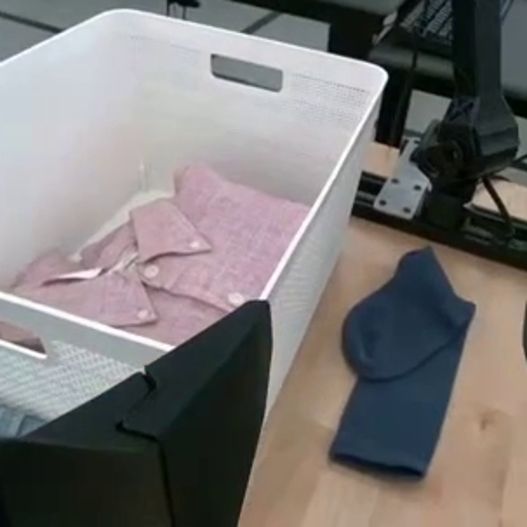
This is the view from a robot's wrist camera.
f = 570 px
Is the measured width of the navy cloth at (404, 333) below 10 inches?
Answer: Yes.
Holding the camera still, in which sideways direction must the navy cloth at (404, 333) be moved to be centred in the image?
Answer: Left.
